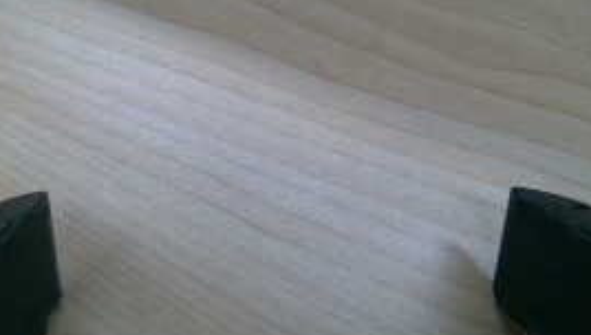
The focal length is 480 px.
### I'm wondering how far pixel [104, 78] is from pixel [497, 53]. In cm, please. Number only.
10.4

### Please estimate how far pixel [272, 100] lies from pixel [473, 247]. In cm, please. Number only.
5.7

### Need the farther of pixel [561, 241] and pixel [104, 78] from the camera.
pixel [104, 78]

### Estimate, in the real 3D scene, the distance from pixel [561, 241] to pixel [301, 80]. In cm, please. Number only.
7.1

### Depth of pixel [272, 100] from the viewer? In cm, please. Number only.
12.1

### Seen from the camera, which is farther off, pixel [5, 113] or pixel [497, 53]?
pixel [497, 53]

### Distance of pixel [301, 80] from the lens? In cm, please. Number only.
12.5

